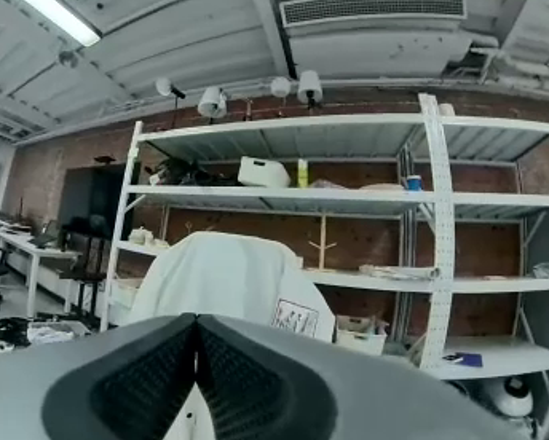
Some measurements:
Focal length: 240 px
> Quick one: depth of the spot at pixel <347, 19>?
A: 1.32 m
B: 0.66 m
A
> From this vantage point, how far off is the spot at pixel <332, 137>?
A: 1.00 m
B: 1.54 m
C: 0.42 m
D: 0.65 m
B
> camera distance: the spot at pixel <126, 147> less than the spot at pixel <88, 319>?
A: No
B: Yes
A
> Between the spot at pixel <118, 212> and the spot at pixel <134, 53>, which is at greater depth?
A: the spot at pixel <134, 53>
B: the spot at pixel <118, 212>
A
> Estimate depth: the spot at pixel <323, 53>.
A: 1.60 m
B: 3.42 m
A
